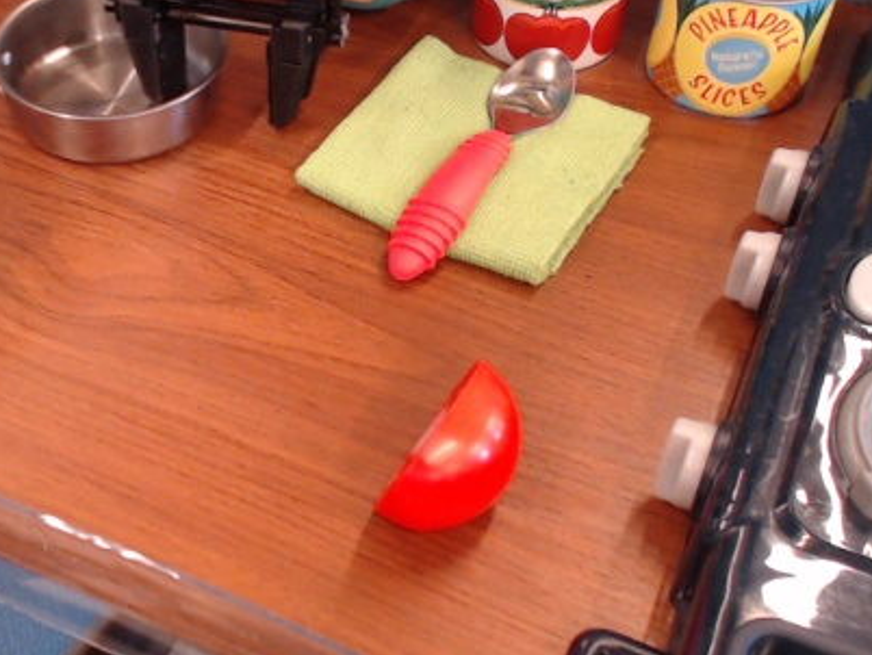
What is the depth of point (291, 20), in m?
0.508
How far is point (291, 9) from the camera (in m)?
0.512
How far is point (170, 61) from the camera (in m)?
0.556
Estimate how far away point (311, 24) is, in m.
0.512
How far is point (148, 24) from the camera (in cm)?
52.8
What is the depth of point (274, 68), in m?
0.522
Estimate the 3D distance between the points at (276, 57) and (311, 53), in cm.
1.4
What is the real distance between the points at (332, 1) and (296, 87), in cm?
3.8
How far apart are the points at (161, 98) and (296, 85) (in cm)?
6.4
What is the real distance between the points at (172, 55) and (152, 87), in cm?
1.9
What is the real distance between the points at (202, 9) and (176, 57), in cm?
4.1
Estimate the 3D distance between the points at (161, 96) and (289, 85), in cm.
6.1
